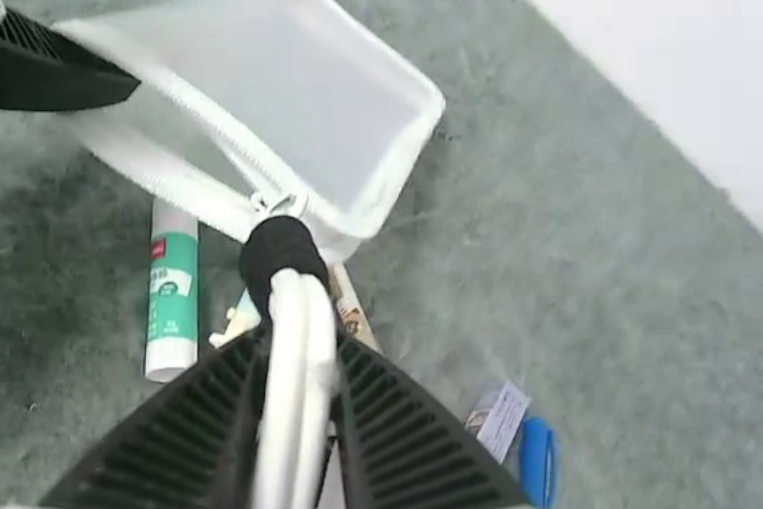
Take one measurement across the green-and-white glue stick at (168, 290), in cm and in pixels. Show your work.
Actual size ≈ 2.0 cm
Endpoints: (149, 290), (198, 292)
Apparent size = sqrt((198 - 149)^2 + (292 - 290)^2) = 49 px
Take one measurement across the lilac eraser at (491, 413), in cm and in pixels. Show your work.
Actual size ≈ 2.2 cm
Endpoints: (477, 403), (517, 430)
Apparent size = sqrt((517 - 477)^2 + (430 - 403)^2) = 48 px
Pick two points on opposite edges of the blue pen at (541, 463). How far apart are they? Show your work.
Actual size ≈ 1.8 cm
Endpoints: (518, 463), (557, 463)
Apparent size = 557 - 518 = 39 px
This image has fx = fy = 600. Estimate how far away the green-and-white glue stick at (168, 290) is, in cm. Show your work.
Distance = focal length * actual size / apparent size = 600 * 2.0 / 49 = 24.5 cm
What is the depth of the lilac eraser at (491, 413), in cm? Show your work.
Distance = focal length * actual size / apparent size = 600 * 2.2 / 48 = 27.5 cm
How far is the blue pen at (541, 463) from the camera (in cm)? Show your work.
Distance = focal length * actual size / apparent size = 600 * 1.8 / 39 = 27.7 cm
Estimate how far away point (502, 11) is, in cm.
49.2
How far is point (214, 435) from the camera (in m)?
0.10
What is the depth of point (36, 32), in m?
0.19
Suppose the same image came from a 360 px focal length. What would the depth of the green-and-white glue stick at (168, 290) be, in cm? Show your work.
Distance = focal length * actual size / apparent size = 360 * 2.0 / 49 = 14.7 cm
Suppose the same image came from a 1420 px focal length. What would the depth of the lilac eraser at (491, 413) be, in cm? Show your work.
Distance = focal length * actual size / apparent size = 1420 * 2.2 / 48 = 65.1 cm
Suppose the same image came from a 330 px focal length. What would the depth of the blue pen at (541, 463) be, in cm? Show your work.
Distance = focal length * actual size / apparent size = 330 * 1.8 / 39 = 15.2 cm
